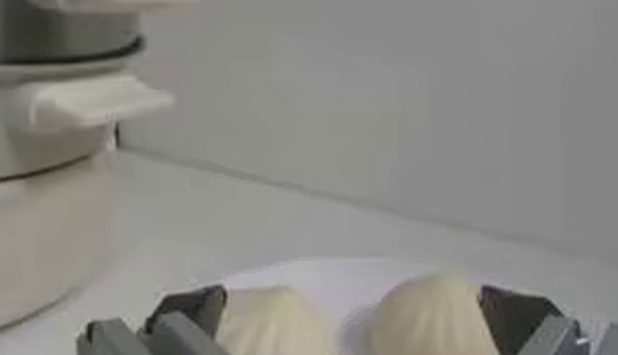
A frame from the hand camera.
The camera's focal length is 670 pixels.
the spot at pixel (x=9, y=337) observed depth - 36cm
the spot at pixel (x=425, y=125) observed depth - 61cm
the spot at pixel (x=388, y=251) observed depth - 55cm
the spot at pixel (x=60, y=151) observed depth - 35cm
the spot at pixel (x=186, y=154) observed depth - 67cm
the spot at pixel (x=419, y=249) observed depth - 57cm
